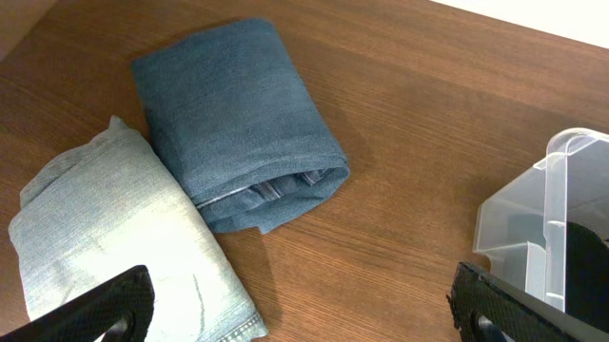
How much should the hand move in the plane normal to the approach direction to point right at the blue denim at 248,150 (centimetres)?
It's 5.7 centimetres left and 4.6 centimetres down.
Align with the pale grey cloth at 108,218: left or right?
Left, I think.
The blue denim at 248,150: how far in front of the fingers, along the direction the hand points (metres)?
Something like 0.220 metres.
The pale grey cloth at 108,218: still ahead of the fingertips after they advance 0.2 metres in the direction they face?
no
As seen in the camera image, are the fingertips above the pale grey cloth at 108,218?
No.
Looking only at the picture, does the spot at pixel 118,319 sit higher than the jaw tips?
No.
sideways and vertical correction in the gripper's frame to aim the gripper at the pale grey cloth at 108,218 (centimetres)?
You'd move 18.4 centimetres left and 9.4 centimetres down.
